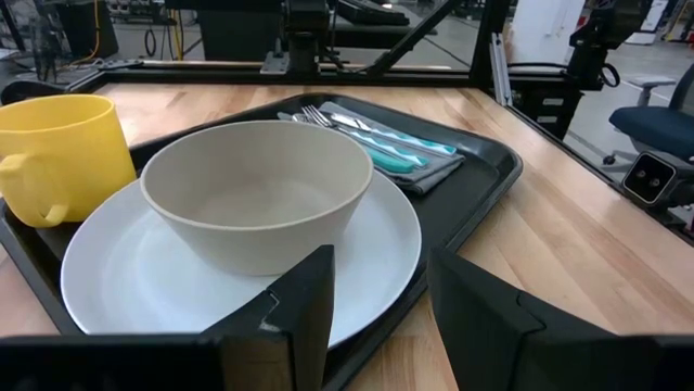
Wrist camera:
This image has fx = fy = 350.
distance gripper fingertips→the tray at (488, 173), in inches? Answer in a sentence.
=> The fingertips are 13.7 inches from the tray at (488, 173).
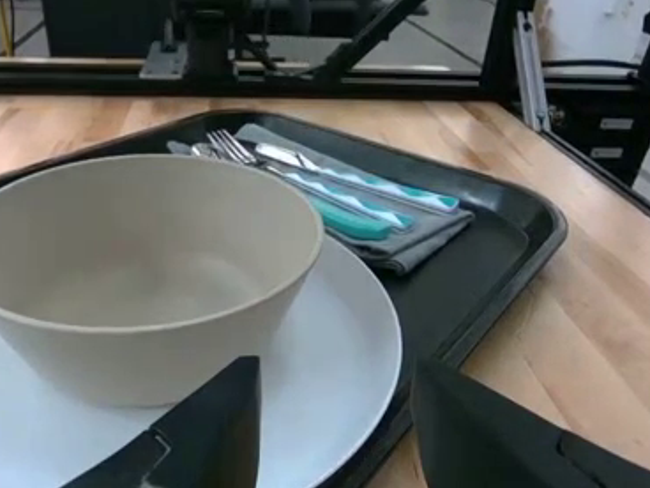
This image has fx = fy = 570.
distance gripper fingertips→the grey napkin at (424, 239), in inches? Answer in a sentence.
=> The fingertips are 11.8 inches from the grey napkin at (424, 239).
